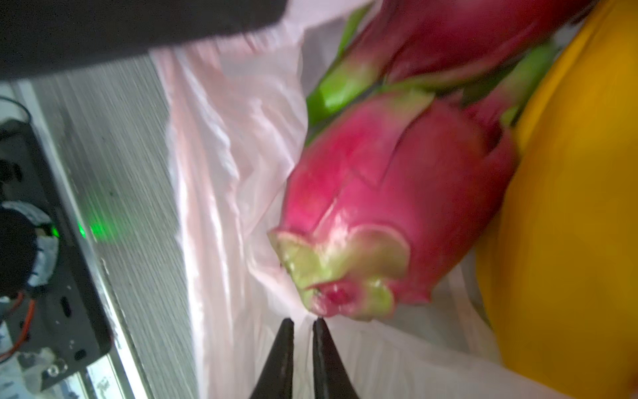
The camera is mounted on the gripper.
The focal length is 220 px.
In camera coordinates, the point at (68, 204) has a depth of 18.8 cm.
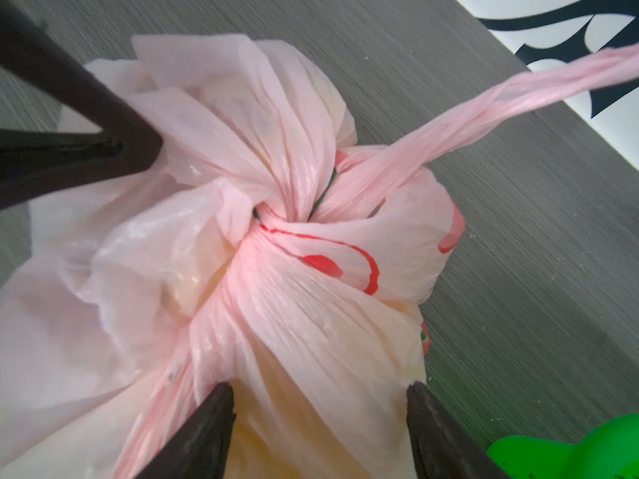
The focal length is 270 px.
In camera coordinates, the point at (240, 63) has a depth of 11.0 cm.
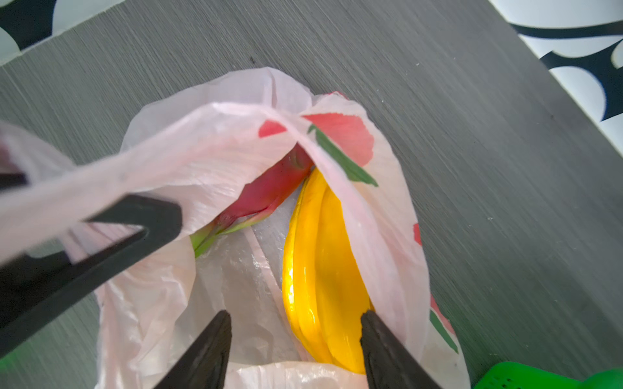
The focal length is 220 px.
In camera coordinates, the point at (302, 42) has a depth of 28.2 cm.
